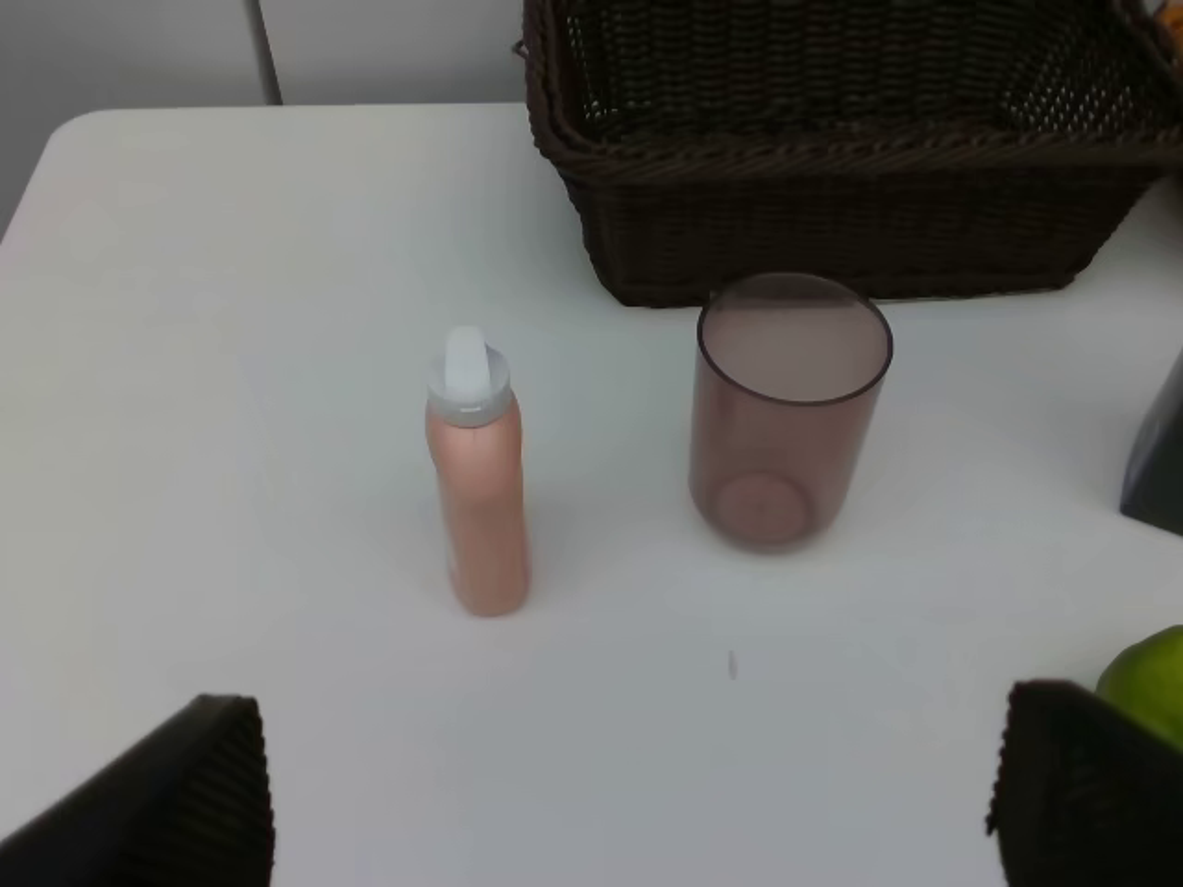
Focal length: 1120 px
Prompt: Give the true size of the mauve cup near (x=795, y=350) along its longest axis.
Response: 10.7 cm.

